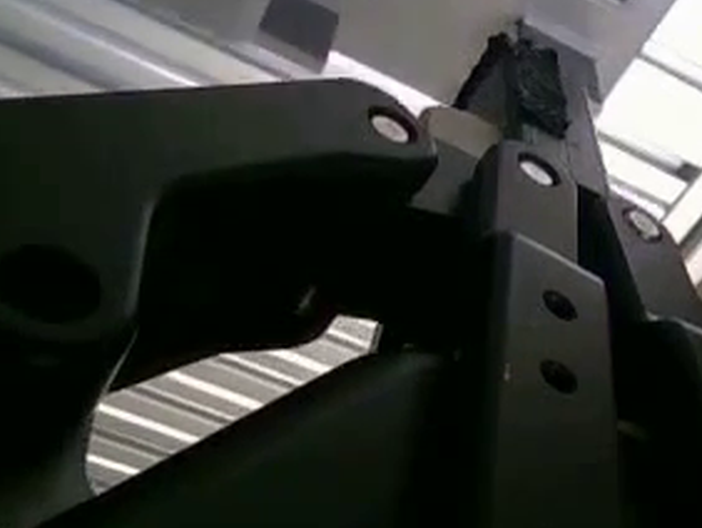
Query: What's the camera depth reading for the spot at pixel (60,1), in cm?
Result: 38.2
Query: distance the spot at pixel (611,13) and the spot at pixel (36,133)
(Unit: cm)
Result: 30.3
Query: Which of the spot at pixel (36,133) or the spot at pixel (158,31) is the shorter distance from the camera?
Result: spot at pixel (36,133)
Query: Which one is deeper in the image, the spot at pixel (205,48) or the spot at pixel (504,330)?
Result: spot at pixel (205,48)
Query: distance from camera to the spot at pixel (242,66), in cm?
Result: 39.1
